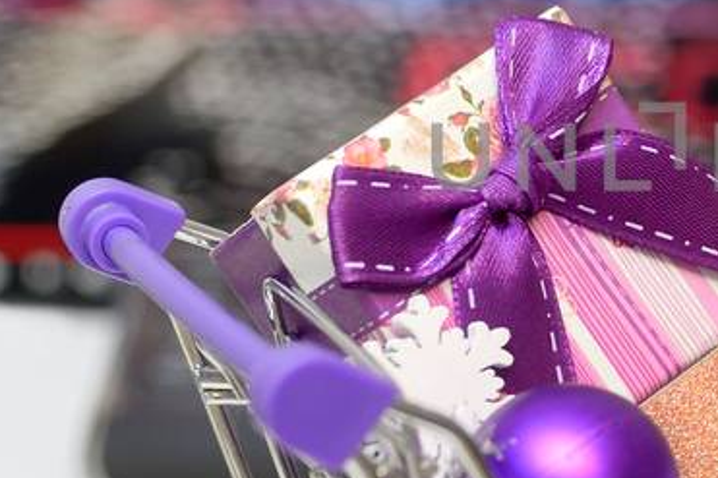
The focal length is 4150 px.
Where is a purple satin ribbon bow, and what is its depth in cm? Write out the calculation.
Pixel: (529, 186)
Opposite edges: (329, 240), (717, 179)
Apparent size = √((717 - 329)² + (240 - 179)²) = 393 px
True size ≈ 4.3 cm
Distance = focal length · true size / apparent size = 4150 · 4.3 / 393 = 45.4 cm
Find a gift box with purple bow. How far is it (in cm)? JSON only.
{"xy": [540, 254], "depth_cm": 44.9}
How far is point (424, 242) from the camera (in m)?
0.450
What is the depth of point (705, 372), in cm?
44.7
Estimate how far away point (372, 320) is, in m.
0.448
